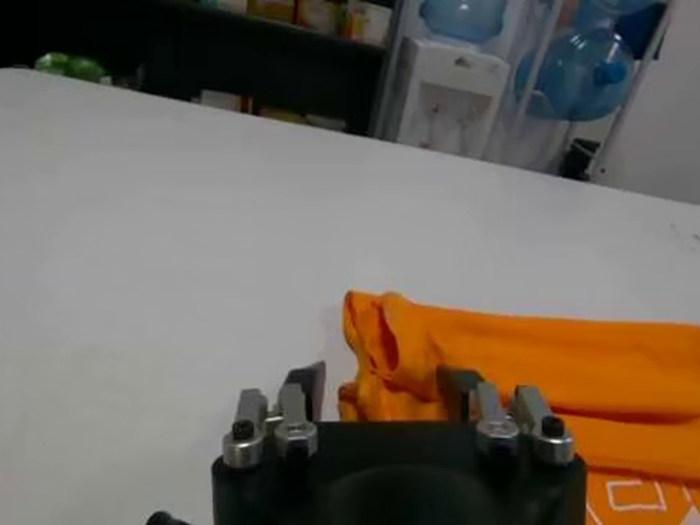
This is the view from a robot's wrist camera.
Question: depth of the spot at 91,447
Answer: 6.7 inches.

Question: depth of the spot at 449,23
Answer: 56.0 inches.

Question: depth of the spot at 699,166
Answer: 77.9 inches.

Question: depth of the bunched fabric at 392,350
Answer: 9.4 inches.

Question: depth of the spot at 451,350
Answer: 9.9 inches.

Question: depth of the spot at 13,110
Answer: 17.3 inches.

